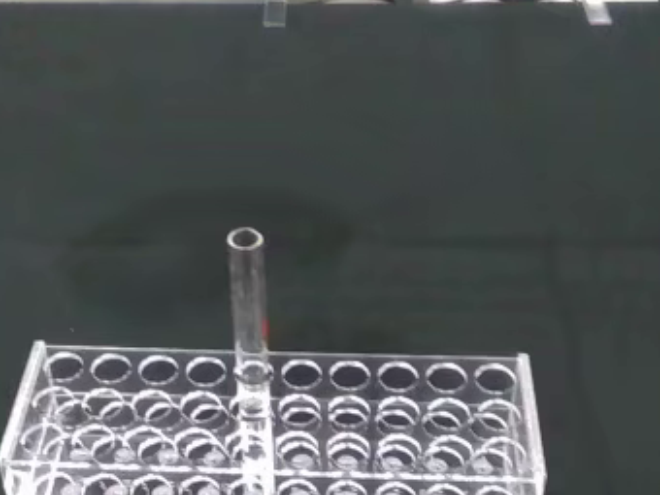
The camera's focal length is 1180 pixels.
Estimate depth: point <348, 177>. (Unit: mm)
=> It's 847 millimeters away.
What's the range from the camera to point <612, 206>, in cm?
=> Approximately 82.3 centimeters.
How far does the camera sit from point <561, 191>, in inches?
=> Its depth is about 32.9 inches.
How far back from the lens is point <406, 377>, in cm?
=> That's 59.7 centimeters.
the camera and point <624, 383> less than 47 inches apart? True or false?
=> True
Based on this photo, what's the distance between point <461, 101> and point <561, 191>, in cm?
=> I get 13.3 centimeters.
